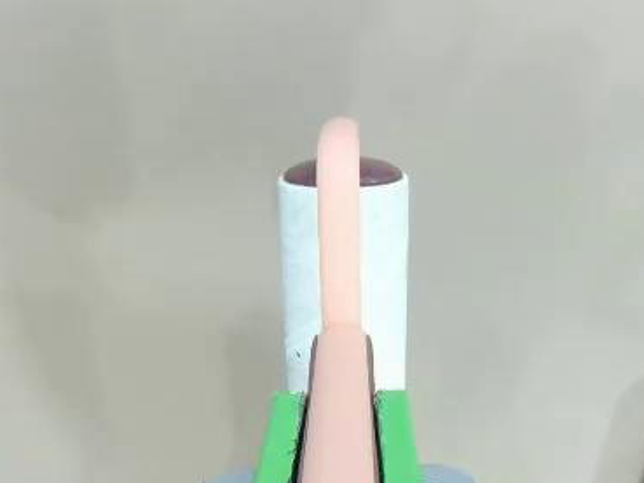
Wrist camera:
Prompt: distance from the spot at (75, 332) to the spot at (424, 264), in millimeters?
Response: 215 millimeters

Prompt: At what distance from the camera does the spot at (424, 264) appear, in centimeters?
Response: 38.6 centimeters

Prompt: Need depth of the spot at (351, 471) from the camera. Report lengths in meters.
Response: 0.116 meters

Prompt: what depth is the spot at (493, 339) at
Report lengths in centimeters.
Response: 40.3 centimeters

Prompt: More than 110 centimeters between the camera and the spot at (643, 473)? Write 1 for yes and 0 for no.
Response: 0

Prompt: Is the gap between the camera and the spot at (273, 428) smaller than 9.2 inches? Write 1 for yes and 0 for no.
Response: 1

